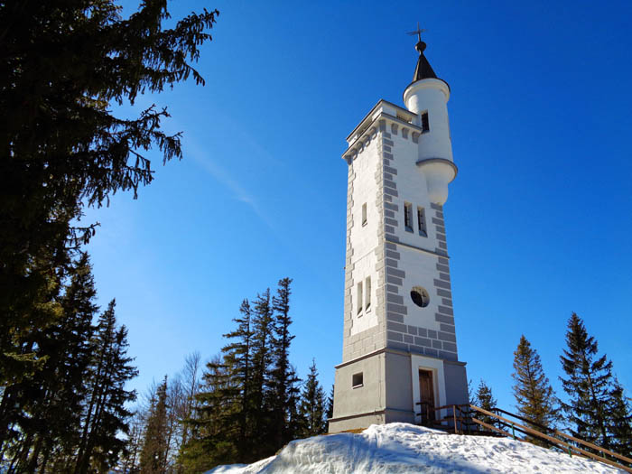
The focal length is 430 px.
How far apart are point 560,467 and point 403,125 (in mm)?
13739

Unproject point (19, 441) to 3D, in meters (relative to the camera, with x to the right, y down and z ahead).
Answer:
(-11.72, 8.10, 17.09)

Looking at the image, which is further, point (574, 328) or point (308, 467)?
point (574, 328)

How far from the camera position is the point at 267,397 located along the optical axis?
27.1m

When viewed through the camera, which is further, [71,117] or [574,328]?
[574,328]

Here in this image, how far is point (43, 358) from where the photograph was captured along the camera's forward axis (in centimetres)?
1099

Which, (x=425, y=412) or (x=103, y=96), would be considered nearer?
(x=103, y=96)

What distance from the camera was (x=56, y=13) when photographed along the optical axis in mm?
7945

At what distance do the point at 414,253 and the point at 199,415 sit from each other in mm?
17815

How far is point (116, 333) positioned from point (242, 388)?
9538mm

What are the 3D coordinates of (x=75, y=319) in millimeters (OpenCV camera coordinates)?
(-12443, 4249, 22375)

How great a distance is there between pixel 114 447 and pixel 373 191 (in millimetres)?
20984

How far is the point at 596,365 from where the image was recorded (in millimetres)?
28672

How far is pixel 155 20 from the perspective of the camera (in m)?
7.71

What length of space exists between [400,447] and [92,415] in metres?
22.3

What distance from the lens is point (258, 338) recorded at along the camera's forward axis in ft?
93.8

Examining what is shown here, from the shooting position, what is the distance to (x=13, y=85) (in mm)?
7828

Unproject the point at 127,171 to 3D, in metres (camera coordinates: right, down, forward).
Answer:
(-3.56, -1.23, 8.18)

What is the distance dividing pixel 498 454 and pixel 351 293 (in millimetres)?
8433

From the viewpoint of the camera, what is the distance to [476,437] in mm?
10633

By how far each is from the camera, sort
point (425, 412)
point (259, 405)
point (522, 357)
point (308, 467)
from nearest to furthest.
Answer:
1. point (308, 467)
2. point (425, 412)
3. point (259, 405)
4. point (522, 357)

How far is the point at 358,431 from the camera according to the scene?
13.2 m

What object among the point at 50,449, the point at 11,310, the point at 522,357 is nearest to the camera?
the point at 11,310
